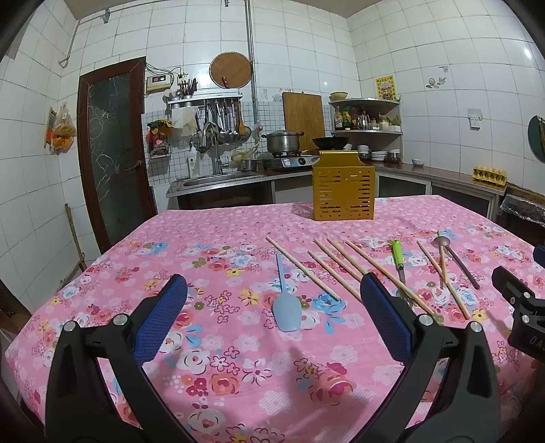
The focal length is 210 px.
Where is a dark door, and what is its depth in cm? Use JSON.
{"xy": [112, 150], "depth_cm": 126.0}
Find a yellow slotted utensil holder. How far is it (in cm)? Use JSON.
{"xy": [343, 186], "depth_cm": 46.8}
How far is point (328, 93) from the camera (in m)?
1.860
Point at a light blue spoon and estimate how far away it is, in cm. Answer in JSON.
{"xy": [285, 303], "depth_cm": 23.1}
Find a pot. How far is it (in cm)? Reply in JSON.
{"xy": [283, 141], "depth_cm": 142.5}
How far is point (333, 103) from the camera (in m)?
1.846
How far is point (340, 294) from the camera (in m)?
0.245
